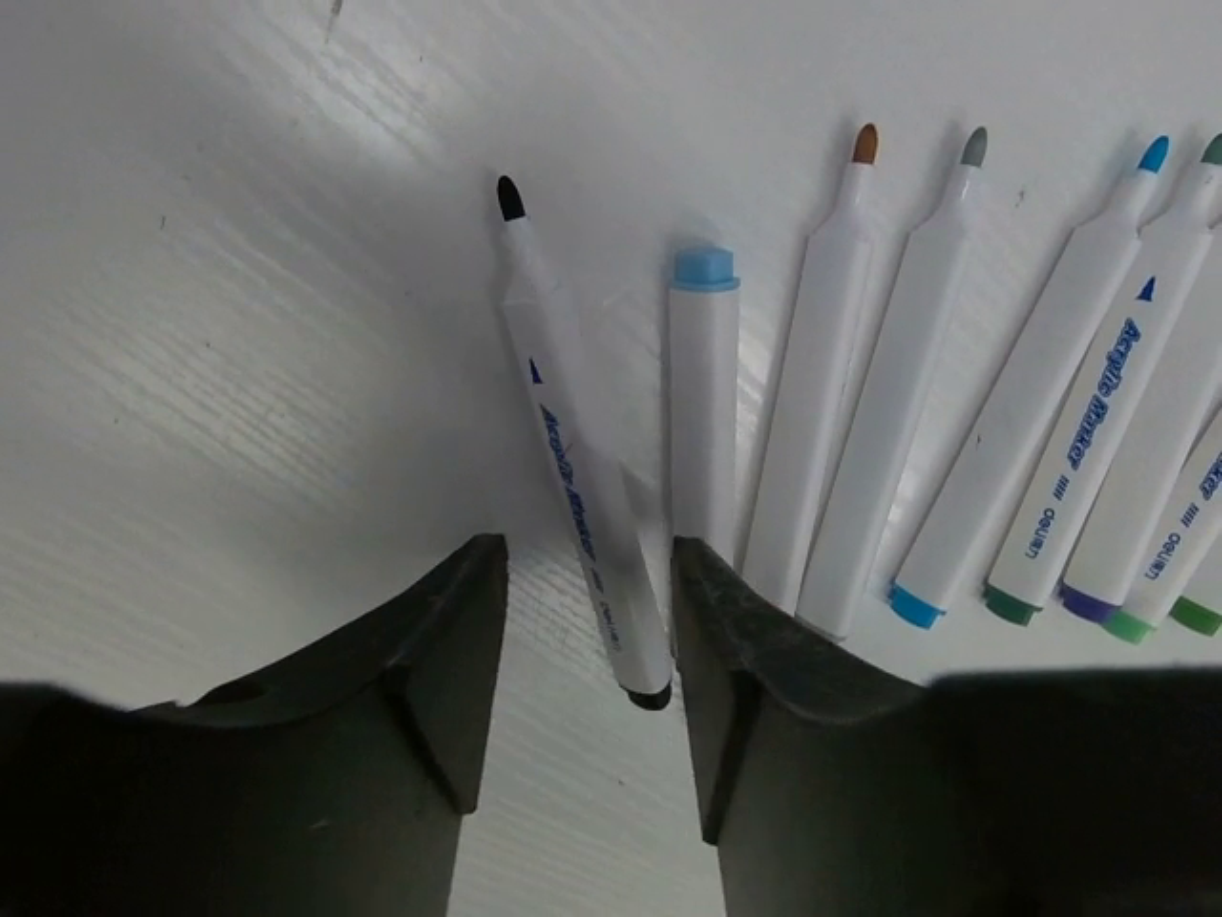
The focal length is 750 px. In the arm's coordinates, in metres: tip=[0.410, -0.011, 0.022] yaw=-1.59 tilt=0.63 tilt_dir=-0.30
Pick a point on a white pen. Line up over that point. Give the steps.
White pen: at (564, 440)
Spot straight below the gripper: (586, 549)
Error right in the image ~ -0.004 m
Error up in the image ~ 0.023 m
Image right, in the arm's axes = (cos(yaw), sin(yaw)) = (cos(-1.59), sin(-1.59)) = (-0.019, -1.000)
Image up, in the arm's axes = (-sin(yaw), cos(yaw)) = (1.000, -0.019)
Move = error right * image right + error up * image up = -0.004 * (-0.019, -1.000) + 0.023 * (1.000, -0.019) = (0.023, 0.004) m
Target = tip + move = (0.410, -0.011) + (0.023, 0.004) = (0.433, -0.007) m
Length of the move = sqrt(0.023**2 + 0.004**2) = 0.023 m
Lined up to begin with (within 0.02 m)? 0.023 >= 0.02, so no
